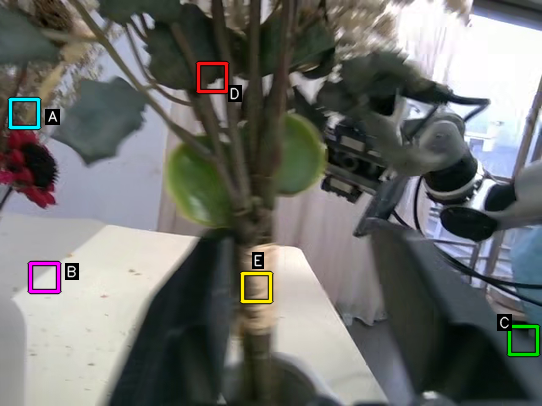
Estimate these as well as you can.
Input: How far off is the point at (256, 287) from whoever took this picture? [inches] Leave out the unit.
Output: 4.5
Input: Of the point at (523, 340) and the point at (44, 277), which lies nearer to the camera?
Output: point at (523, 340)
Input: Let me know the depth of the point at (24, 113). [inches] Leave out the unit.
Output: 7.0
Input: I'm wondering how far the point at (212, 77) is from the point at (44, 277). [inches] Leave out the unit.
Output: 18.0
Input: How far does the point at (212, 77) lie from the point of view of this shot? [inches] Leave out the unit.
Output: 4.1
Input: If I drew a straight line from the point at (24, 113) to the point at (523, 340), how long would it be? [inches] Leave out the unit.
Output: 9.0
